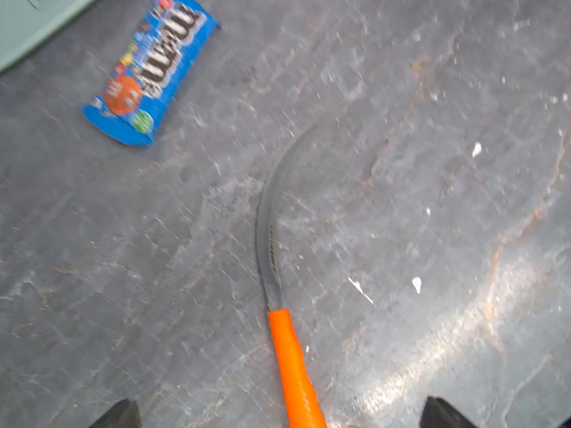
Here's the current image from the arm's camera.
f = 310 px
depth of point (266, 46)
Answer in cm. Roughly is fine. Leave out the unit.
28
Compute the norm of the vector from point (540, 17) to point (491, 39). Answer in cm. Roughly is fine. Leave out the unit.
5
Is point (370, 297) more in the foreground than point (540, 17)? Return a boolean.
True
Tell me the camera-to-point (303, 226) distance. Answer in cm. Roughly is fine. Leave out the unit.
25
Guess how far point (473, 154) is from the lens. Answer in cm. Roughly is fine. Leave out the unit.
26
